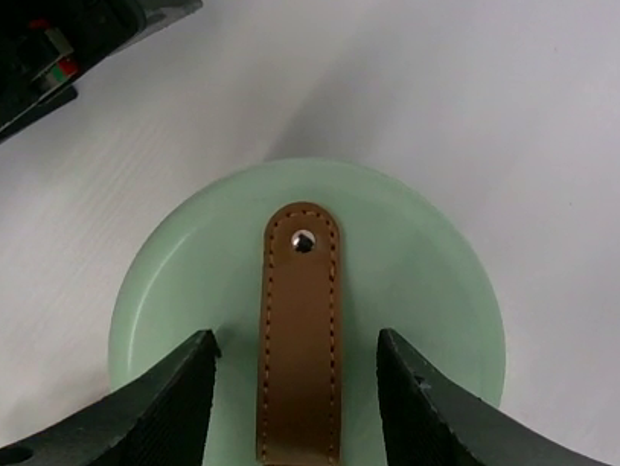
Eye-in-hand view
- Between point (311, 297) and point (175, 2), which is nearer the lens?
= point (311, 297)
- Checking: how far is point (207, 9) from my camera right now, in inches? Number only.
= 12.0
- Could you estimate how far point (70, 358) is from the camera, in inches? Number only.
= 12.4
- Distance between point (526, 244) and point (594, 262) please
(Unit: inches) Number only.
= 1.5
